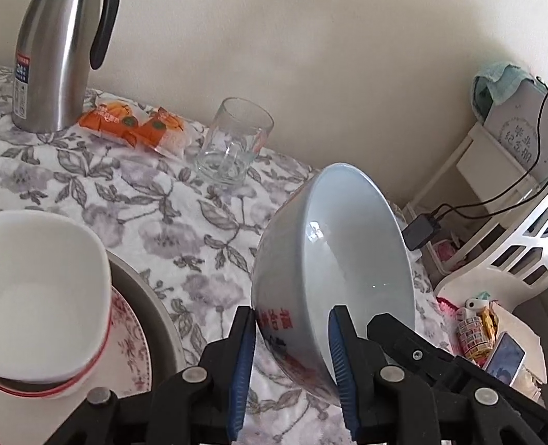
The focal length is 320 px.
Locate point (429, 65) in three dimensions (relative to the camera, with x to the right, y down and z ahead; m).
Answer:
(0.309, -0.321, 0.527)

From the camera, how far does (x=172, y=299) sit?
0.312m

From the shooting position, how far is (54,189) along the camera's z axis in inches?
12.53

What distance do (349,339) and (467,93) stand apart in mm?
696

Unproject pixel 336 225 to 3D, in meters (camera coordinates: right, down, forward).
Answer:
(0.036, 0.002, 0.181)

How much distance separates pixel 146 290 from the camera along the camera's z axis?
0.244 metres

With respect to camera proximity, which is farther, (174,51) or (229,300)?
(174,51)

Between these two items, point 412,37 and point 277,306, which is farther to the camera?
point 412,37

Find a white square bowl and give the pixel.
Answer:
(27,292)

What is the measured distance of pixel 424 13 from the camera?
1.481 ft

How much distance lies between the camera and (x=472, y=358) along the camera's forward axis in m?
0.453

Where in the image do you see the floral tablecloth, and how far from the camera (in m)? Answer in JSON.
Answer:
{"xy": [166, 215], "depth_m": 0.383}

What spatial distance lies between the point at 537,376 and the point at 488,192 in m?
0.421

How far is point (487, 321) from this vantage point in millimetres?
485

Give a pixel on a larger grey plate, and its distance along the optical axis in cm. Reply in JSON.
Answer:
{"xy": [156, 303], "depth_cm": 24.1}

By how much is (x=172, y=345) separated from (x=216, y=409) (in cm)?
17.2

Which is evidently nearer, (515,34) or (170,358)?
(170,358)

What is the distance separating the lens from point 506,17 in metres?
0.423

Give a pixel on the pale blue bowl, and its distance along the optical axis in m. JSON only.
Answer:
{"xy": [342, 261], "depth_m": 0.189}

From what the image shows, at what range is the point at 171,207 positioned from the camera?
395 millimetres
